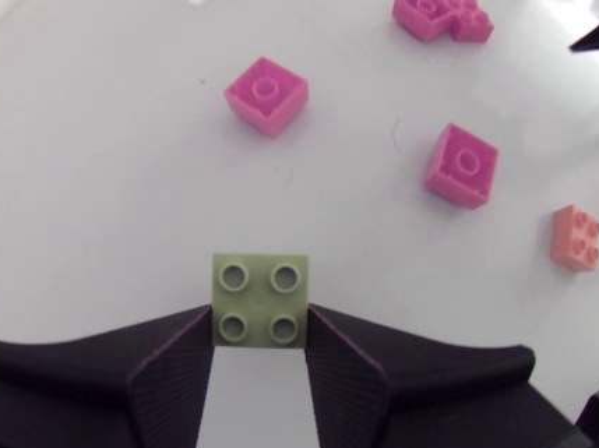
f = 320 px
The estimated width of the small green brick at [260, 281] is 0.03 m.
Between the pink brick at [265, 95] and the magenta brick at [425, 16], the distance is 0.12 m.
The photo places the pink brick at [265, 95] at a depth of 0.16 m.
